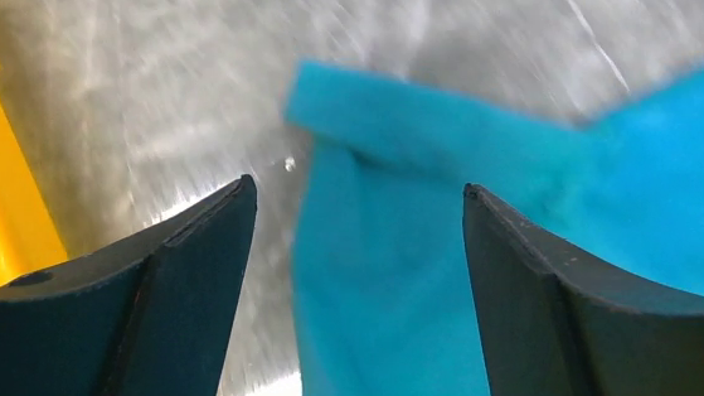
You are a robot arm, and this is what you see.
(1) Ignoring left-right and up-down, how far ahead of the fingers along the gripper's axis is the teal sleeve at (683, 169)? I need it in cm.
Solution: 7.3 centimetres
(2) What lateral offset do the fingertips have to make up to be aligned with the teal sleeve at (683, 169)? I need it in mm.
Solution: right 169 millimetres
